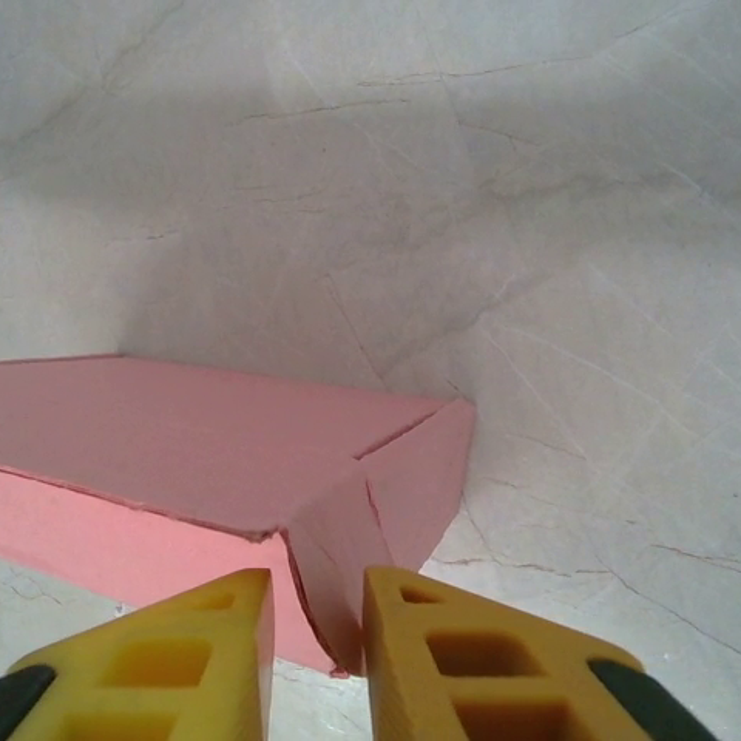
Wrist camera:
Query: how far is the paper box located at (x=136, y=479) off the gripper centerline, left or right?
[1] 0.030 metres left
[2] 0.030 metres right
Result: 1
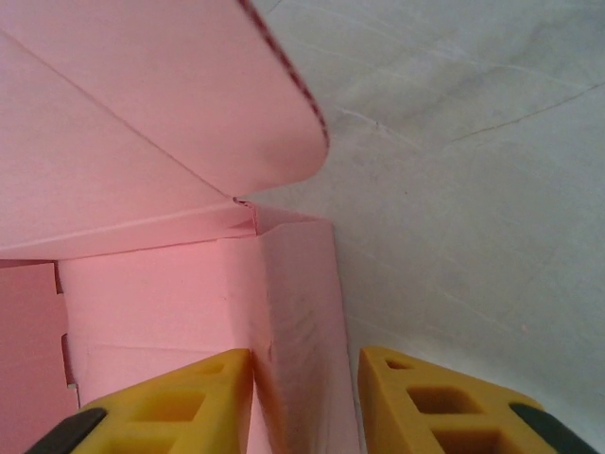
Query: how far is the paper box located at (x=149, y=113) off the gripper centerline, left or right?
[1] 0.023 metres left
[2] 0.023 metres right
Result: 1
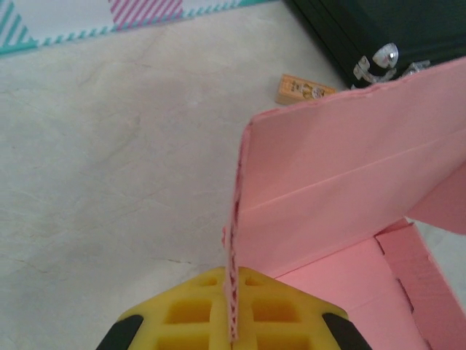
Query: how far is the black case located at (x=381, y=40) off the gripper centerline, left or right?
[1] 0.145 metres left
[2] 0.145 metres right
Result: 2
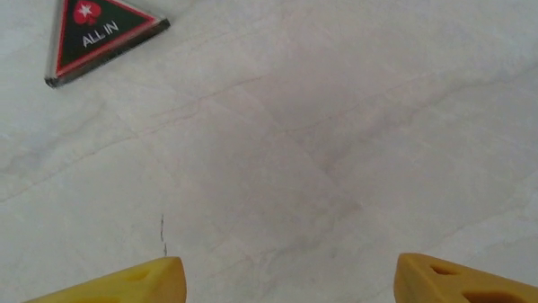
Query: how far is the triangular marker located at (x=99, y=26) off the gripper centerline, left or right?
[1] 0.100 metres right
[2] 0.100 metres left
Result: 2
